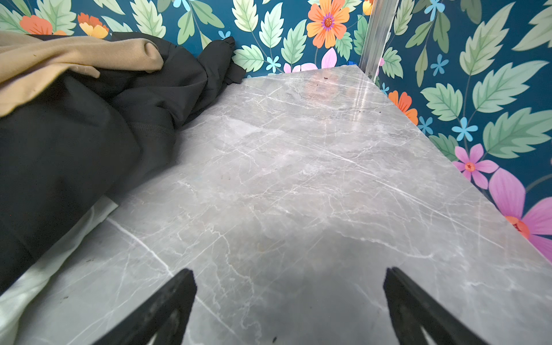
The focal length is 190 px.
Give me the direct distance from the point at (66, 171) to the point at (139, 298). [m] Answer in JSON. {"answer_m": 0.107}
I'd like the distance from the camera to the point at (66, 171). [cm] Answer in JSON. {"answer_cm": 14.4}
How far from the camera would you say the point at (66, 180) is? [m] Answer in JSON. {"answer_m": 0.143}
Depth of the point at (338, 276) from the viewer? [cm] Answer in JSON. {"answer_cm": 16.1}
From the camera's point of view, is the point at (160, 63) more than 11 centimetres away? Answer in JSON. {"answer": true}
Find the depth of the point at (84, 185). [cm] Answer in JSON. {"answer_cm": 15.3}
